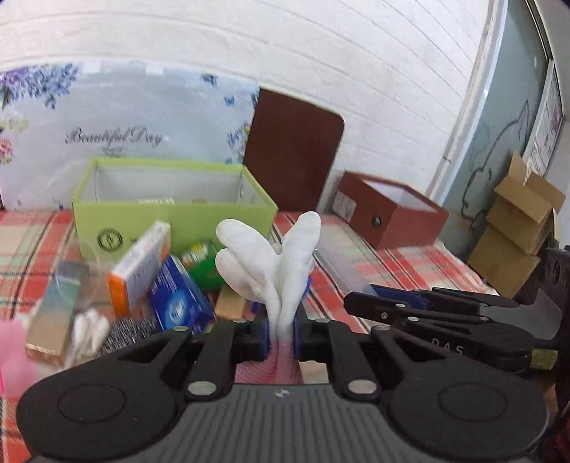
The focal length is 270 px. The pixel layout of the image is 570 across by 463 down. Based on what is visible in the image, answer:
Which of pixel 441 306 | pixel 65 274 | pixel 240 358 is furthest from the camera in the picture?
pixel 65 274

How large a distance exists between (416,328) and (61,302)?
0.304 meters

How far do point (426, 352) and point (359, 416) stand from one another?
41 millimetres

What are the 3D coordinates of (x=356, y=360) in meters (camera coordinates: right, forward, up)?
(0.021, 0.071, -0.038)

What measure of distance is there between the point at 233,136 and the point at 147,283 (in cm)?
30.1

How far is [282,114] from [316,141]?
0.331 ft

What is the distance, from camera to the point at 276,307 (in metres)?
0.129

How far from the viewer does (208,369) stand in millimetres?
66

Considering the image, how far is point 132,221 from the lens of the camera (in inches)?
11.60

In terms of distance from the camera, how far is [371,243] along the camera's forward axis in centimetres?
56.7

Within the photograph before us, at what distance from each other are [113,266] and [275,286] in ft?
0.902

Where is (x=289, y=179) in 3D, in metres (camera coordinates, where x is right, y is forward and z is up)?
(0.009, 0.567, 0.110)

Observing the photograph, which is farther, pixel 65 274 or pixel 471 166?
pixel 471 166

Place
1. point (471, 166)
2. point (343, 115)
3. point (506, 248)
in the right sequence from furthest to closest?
point (506, 248) > point (471, 166) > point (343, 115)

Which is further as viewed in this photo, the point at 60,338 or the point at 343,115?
the point at 343,115

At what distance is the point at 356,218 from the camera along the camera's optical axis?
1.977ft

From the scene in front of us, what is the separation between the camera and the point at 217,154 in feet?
1.529

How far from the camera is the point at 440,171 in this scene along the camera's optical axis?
2.716 ft

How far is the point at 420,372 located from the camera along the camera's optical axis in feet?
0.195

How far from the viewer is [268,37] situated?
401mm

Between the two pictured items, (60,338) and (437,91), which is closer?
(60,338)

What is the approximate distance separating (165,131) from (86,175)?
15.3cm

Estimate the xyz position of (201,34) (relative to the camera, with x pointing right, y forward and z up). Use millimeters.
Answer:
(-138, 351, 333)
